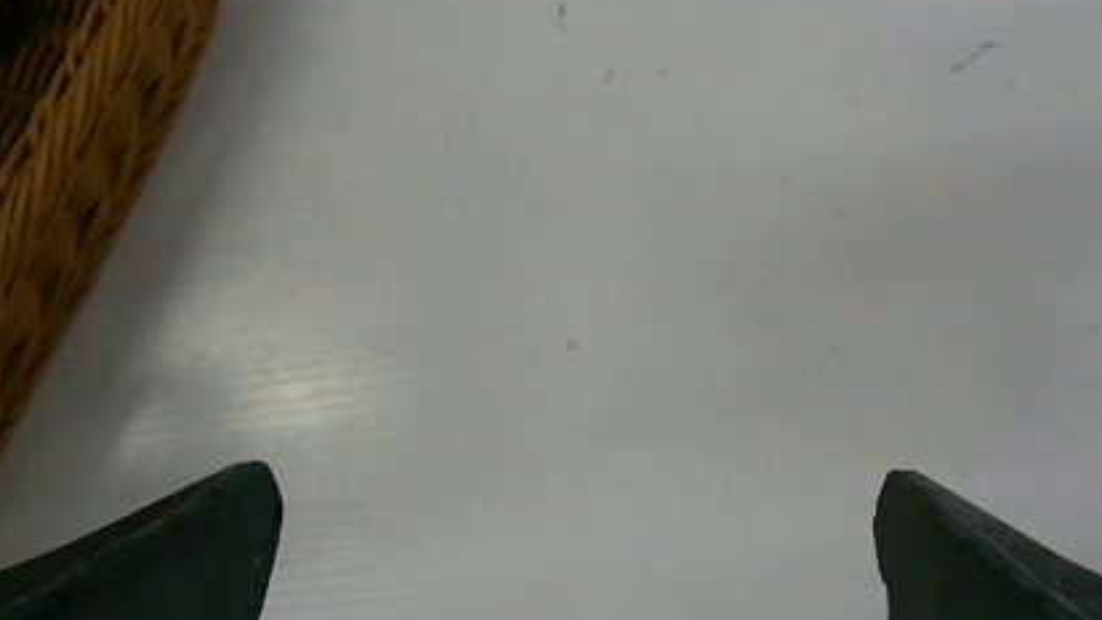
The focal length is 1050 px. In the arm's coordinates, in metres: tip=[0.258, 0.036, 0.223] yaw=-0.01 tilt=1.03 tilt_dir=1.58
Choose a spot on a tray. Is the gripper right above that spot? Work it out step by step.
Tray: pixel (30, 264)
Where the gripper would land: (621, 509)
Gap right in the image ≈ -0.186 m
Gap up in the image ≈ 0.076 m
Image right, in the arm's axes = (cos(yaw), sin(yaw)) = (cos(-0.01), sin(-0.01)) = (1.000, -0.010)
Image up, in the arm's axes = (-sin(yaw), cos(yaw)) = (0.010, 1.000)
Move = gap right × image right + gap up × image up = -0.186 × (1.000, -0.010) + 0.076 × (0.010, 1.000) = (-0.185, 0.078) m
Target = tip + move = (0.258, 0.036) + (-0.185, 0.078) = (0.073, 0.114) m
Distance to move = √((-0.185)² + 0.078²) = 0.201 m
Lined up (within 0.02 m)? 0.201 ≥ 0.02, so no
